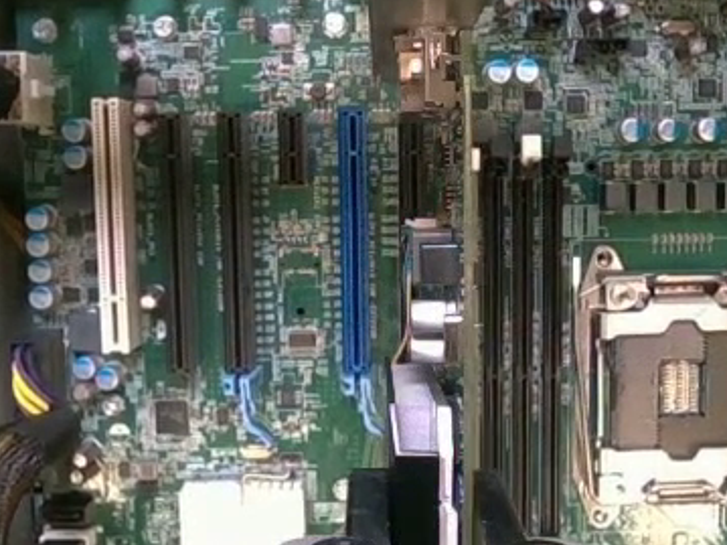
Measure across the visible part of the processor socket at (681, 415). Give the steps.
True span ≈ 8.2 cm
Endpoints: (681, 274), (681, 501)
Span in pixels = 501 - 274 = 227 px
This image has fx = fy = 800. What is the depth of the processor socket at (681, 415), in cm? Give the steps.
Distance = focal length · true span / span in pixels = 800 · 8.2 / 227 = 28.9 cm
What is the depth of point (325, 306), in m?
0.281
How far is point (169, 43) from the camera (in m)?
0.273
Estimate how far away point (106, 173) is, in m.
0.265
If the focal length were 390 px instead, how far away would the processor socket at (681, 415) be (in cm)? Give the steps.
Distance = focal length · true span / span in pixels = 390 · 8.2 / 227 = 14.1 cm
